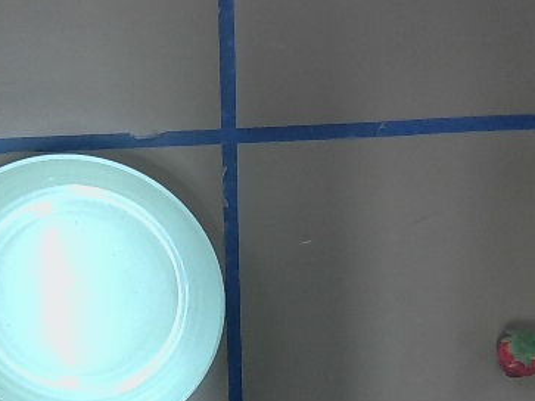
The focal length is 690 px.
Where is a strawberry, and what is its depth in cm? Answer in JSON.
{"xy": [522, 350], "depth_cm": 47.3}
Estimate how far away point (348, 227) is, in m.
0.465
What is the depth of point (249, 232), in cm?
46.3
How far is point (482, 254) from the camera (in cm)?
47.4
